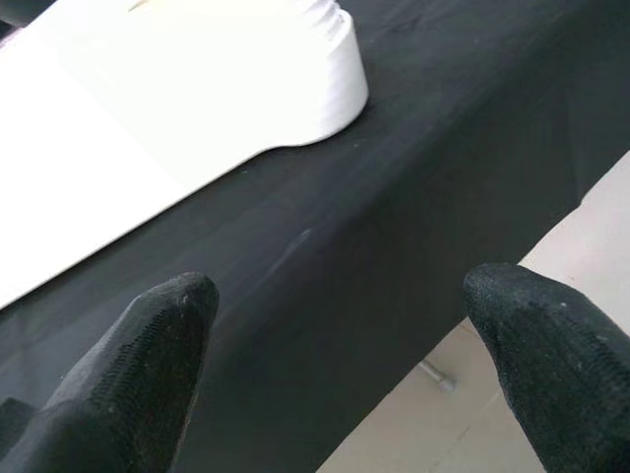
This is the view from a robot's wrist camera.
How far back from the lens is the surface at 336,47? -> 7.1 in
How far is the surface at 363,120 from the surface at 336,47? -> 1.8 in
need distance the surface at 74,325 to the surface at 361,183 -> 6.5 in
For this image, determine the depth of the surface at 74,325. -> 8.0 in
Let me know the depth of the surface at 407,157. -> 7.7 in
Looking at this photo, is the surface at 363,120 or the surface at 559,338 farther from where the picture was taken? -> the surface at 363,120
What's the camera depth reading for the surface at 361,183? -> 7.7 in
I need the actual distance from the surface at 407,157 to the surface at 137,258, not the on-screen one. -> 6.1 in
